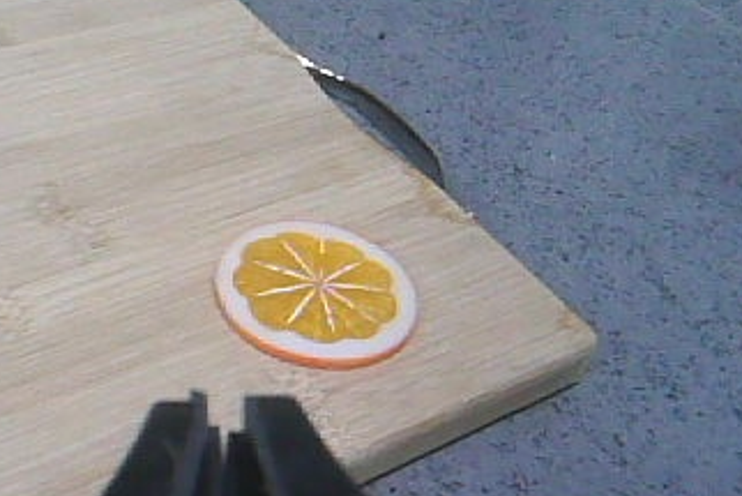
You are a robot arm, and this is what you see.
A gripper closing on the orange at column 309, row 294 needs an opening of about 59 millimeters.
